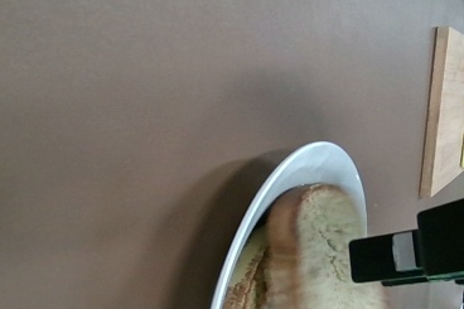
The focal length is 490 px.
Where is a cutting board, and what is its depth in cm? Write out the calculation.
Location: (448, 107)
Endpoints: (441, 188), (459, 32)
Size in pixels = sqrt((459 - 441)^2 + (188 - 32)^2) = 157 px
Real size: about 23.5 cm
Depth = focal length * real size / size in pixels = 490 * 23.5 / 157 = 73.3 cm
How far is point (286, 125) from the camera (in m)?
0.32
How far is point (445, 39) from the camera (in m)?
0.67
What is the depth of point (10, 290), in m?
0.17
